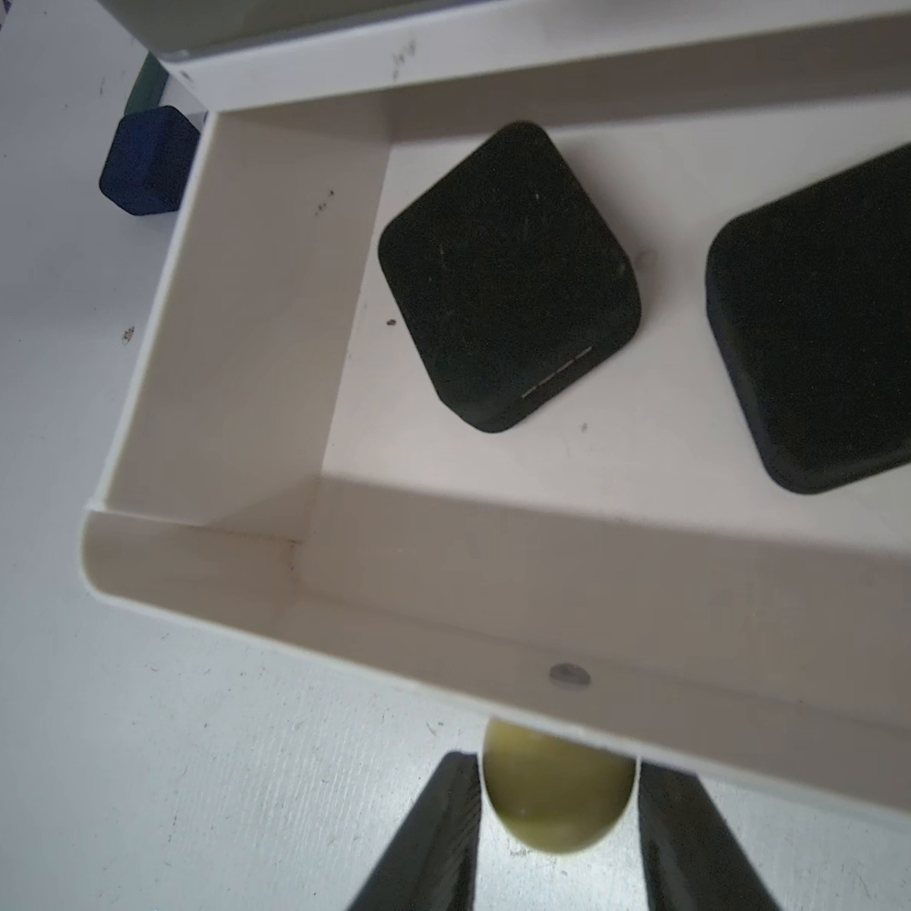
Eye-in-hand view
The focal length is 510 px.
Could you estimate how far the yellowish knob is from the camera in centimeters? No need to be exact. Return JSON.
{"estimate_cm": 8}
